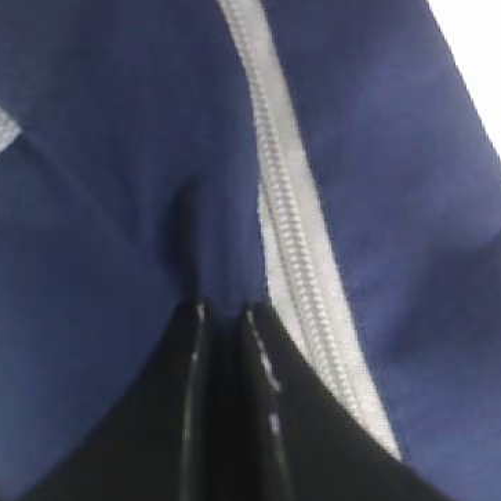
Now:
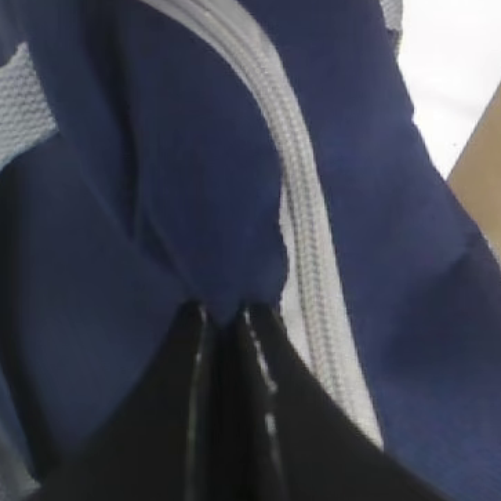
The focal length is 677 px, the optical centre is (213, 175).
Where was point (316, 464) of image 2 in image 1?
on the gripper
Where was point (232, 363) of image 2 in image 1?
on the gripper
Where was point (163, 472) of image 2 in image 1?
on the gripper
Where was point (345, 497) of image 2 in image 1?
on the gripper
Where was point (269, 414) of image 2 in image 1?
on the gripper
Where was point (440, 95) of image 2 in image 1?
out of view
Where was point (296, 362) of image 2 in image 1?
on the gripper
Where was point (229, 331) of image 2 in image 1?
on the gripper
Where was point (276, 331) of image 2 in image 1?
on the gripper
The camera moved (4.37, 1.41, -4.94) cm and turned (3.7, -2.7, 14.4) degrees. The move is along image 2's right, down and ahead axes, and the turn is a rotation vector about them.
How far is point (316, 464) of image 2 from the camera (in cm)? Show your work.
Same point in image 1: it moves with the camera, so can't triangulate
Depth by eye ≈ 7.1 cm
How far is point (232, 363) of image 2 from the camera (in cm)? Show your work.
Same point in image 1: it moves with the camera, so can't triangulate
Depth by eye ≈ 10.4 cm
